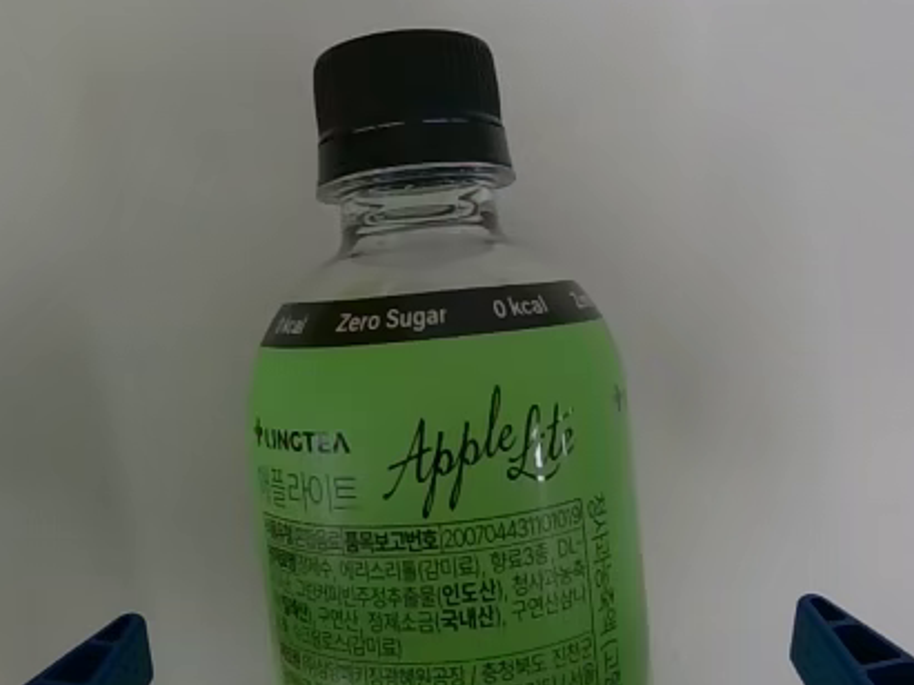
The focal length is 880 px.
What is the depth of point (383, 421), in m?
0.117
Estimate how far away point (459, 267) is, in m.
0.126
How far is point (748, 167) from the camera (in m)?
0.185
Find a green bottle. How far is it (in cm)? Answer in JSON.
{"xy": [465, 621], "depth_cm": 11.8}
